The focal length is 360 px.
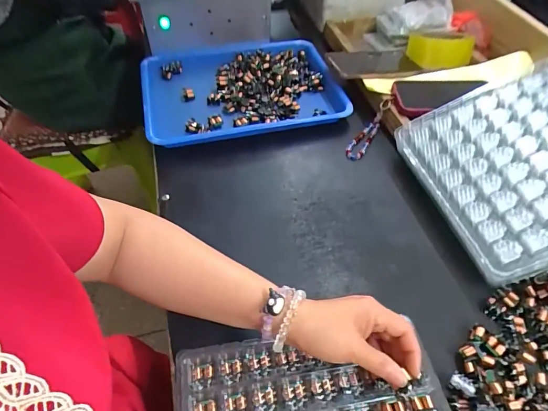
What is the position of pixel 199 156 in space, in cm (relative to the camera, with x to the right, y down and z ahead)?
(-11.4, -7.6, 55.9)

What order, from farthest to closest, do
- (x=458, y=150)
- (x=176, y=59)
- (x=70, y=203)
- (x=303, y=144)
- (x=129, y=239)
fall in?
(x=176, y=59) → (x=303, y=144) → (x=458, y=150) → (x=129, y=239) → (x=70, y=203)

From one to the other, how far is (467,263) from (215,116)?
0.432 metres

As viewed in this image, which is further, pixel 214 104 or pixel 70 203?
pixel 214 104

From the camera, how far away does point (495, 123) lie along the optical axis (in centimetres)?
47.7

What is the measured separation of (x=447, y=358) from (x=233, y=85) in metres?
0.514

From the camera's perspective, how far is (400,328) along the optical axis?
31.6 centimetres

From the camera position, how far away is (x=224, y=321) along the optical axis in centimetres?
34.5

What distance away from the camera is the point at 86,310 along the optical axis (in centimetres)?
25.2

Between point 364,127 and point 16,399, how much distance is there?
55.1 cm

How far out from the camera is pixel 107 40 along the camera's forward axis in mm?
972

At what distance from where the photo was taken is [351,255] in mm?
459

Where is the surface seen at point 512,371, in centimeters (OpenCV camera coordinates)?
(23.7, 16.5, 36.0)

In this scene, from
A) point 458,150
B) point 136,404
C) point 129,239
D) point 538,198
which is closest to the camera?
point 129,239

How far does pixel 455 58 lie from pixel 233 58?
0.416m

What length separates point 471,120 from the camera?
1.625 feet

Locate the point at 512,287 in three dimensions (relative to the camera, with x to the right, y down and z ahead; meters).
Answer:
(0.277, 0.095, 0.421)

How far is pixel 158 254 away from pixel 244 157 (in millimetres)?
263

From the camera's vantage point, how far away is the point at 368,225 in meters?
0.495

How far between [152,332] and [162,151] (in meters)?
0.280

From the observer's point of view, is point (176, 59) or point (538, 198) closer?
point (538, 198)

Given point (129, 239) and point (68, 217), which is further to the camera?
point (129, 239)

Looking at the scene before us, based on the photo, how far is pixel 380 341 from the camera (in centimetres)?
34.4
